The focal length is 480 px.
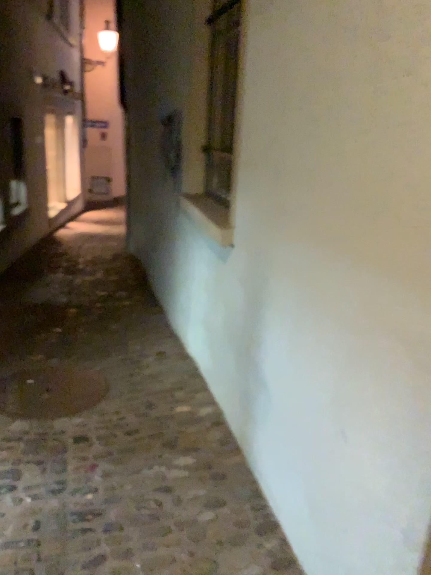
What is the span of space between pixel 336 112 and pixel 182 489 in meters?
1.59

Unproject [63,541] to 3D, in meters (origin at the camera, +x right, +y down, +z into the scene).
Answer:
(-0.56, 0.95, 1.76)

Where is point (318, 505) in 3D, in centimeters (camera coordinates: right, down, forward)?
(34, 72, 155)

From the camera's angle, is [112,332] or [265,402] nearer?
[265,402]

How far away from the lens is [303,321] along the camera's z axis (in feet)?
5.53

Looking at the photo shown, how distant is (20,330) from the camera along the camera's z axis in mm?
3746

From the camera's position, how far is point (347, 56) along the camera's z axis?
1.36 meters

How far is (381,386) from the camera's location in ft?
3.85

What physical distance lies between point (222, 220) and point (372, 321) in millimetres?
1784

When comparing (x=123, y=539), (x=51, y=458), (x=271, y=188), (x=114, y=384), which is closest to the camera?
(x=123, y=539)

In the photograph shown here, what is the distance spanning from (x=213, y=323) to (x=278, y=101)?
5.02 feet

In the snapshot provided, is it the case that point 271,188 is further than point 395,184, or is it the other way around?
point 271,188

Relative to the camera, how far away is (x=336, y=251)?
143cm

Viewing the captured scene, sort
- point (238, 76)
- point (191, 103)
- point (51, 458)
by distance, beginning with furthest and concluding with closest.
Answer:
point (191, 103)
point (238, 76)
point (51, 458)

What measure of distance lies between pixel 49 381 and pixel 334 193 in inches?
88.4

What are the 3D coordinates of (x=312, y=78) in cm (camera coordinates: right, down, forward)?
(32, -67, 160)

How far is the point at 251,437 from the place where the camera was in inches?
89.3

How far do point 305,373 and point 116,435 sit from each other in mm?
1205

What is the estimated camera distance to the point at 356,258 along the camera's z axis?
1305 mm

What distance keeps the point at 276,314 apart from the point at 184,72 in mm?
2917

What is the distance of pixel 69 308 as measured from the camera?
14.2 feet

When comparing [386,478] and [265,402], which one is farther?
[265,402]

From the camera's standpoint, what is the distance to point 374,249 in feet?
3.94
